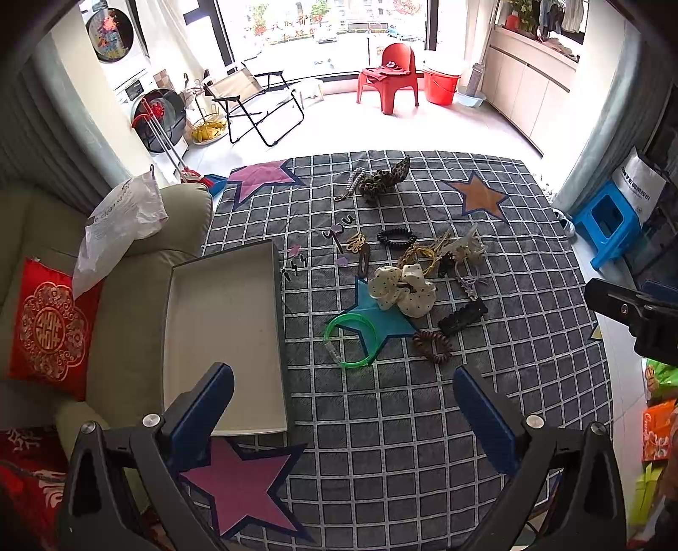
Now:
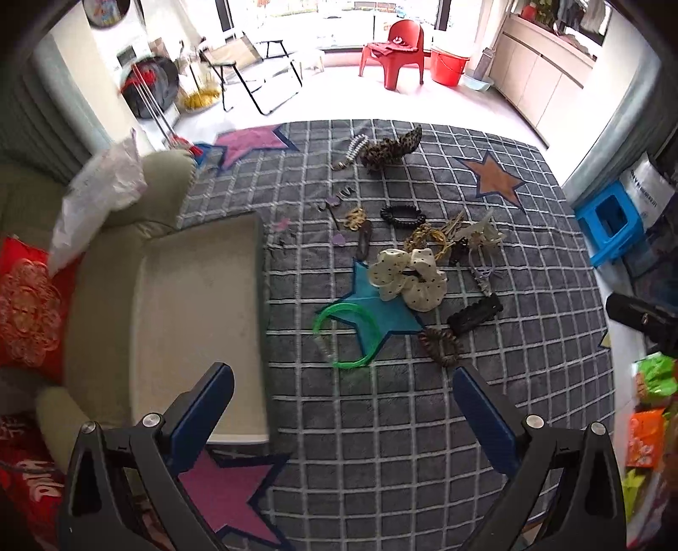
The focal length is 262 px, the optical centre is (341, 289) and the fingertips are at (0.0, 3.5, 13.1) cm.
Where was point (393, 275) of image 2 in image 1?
[388, 287]
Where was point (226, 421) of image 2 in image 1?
[243, 418]
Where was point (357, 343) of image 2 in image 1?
[361, 346]
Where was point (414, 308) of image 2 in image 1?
[408, 315]
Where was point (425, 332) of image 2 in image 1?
[418, 335]
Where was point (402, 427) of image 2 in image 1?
[402, 417]
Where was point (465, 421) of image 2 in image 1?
[459, 411]
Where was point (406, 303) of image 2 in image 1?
[401, 311]
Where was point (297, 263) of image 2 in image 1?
[308, 283]
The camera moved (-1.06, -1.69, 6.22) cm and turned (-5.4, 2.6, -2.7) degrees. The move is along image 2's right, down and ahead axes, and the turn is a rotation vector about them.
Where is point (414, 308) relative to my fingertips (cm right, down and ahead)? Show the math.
In image 1: (408, 315)
Lens distortion: small
Corrected for the turn = (408, 315) rotated by (5.4, -2.6, 2.7) degrees = (394, 293)
Shift in x = 394 - 414 = -20 px
Pixels from centre = 394 - 341 = 53 px
Depth = (focal length × move right - pixels from centre × move ahead) / shift = (262 × (-1.06) - 53 × 6.22) / (-20) = (-277.72 - 329.66) / (-20) = -607.38 / (-20) = 30.4 cm
Right of the camera ≈ 8.6 cm
Down from the camera ≈ 2.3 cm
From the fingertips = (right, down, depth) - fingertips = (8.6, 2.3, 30.4) - (0.0, 3.5, 13.1) = (8.6, -1.2, 17.3) cm
If I closed now, would that point be between the fingertips? no
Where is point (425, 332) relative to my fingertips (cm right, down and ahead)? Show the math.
In image 1: (418, 335)
Lens distortion: small
Corrected for the turn = (418, 335) rotated by (5.4, -2.6, 2.7) degrees = (403, 313)
Shift in x = 403 - 425 = -22 px
Pixels from centre = 403 - 341 = 62 px
Depth = (focal length × move right - pixels from centre × move ahead) / shift = (262 × (-1.06) - 62 × 6.22) / (-22) = (-277.72 - 385.64) / (-22) = -663.36 / (-22) = 30.2 cm
Right of the camera ≈ 10.1 cm
Down from the camera ≈ 5.2 cm
From the fingertips = (right, down, depth) - fingertips = (10.1, 5.2, 30.2) - (0.0, 3.5, 13.1) = (10.1, 1.7, 17.1) cm
If I closed now, would that point be between the fingertips? no
